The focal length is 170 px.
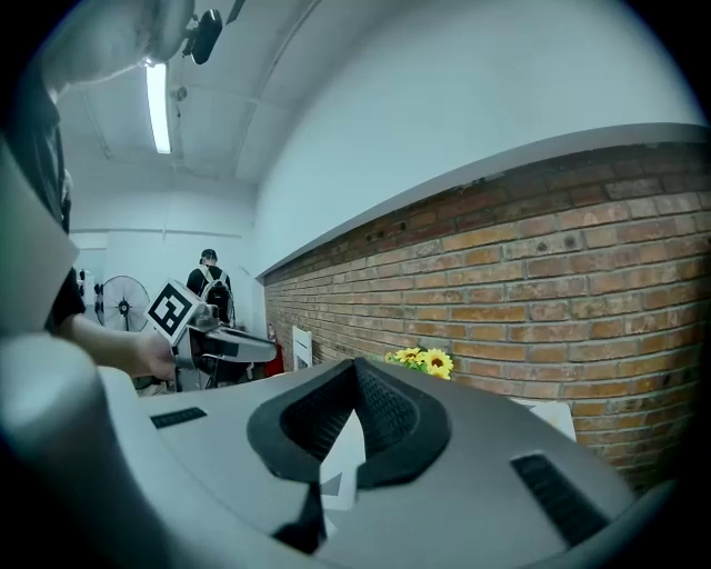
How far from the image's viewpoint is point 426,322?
0.58 m

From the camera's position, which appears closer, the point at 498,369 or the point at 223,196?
the point at 498,369

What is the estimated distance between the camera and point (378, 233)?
29.84 inches

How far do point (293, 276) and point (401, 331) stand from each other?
3.919 feet

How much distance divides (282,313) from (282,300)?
15.4cm

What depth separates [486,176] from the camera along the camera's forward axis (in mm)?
375

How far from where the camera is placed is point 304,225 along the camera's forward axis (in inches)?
40.25

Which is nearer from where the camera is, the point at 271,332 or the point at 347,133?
the point at 347,133

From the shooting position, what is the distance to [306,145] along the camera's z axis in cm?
109.2

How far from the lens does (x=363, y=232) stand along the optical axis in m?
0.83

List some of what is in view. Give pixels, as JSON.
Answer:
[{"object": "fan", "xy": [122, 298]}, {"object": "person", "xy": [207, 280]}]

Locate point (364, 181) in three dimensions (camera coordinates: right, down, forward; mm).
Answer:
(32, -401, 624)

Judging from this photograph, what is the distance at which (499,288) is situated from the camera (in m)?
0.41

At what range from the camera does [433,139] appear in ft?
1.31

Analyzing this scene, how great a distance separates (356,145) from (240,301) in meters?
2.55

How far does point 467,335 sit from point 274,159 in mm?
2668

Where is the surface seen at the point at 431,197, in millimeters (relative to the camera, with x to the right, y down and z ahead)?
(277, -310, 559)

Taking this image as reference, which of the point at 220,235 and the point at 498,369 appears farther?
the point at 220,235
